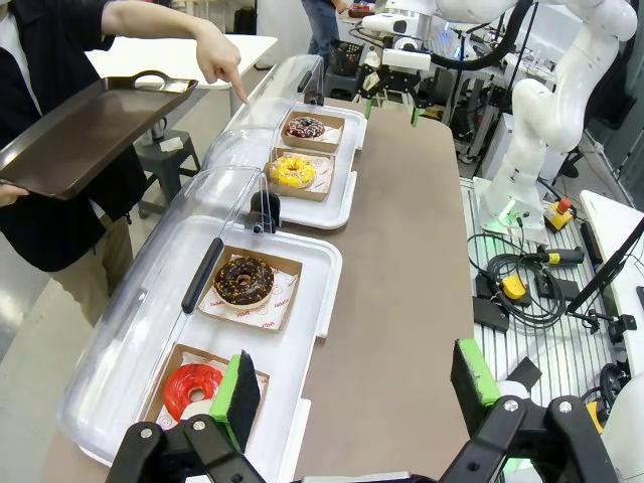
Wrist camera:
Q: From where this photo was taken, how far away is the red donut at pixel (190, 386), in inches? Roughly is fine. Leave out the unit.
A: 17
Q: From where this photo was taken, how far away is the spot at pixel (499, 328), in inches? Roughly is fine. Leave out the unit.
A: 29
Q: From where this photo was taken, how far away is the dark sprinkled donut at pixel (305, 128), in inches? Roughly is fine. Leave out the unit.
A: 33
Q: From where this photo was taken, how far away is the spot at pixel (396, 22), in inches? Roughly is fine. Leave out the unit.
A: 20
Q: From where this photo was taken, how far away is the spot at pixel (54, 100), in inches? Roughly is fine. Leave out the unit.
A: 20
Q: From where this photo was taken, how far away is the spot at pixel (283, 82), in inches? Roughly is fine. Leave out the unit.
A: 28
